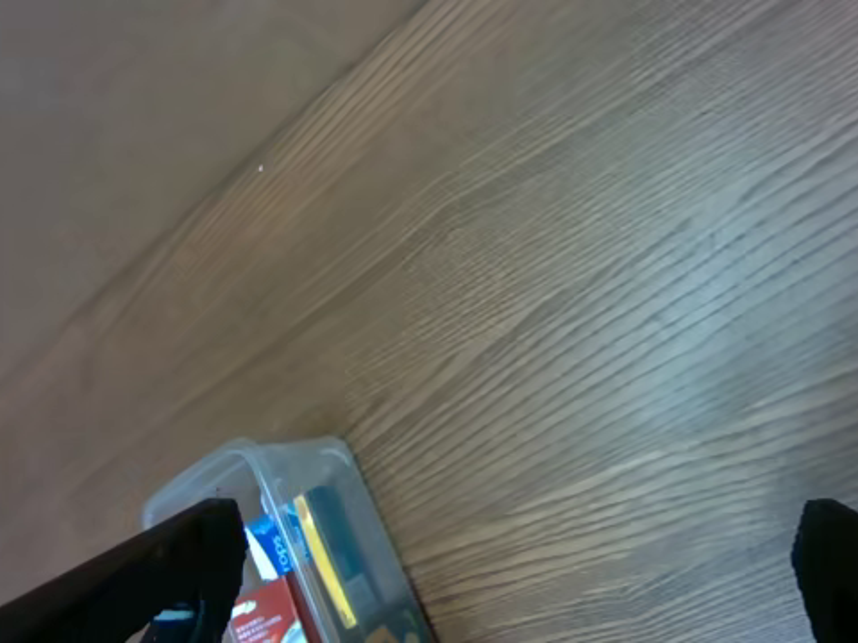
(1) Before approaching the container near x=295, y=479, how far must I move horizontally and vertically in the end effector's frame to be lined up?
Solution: 15.8 cm to the left / 20.8 cm down
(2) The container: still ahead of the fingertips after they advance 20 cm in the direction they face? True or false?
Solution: true
